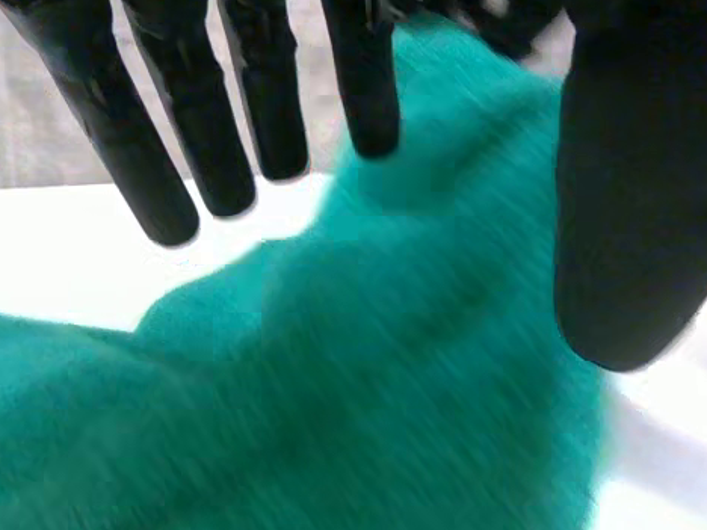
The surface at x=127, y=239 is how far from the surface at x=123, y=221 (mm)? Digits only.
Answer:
54
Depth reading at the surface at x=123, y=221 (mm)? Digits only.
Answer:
607
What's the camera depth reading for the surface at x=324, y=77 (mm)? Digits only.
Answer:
863
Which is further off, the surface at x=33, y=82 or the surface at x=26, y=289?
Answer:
surface at x=33, y=82
